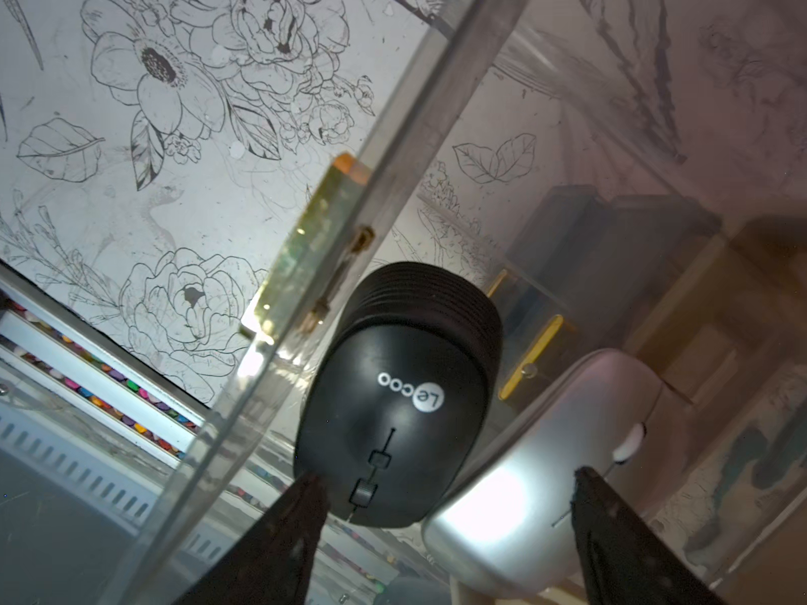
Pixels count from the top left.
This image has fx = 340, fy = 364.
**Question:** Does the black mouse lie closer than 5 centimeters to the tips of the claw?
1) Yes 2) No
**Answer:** 1

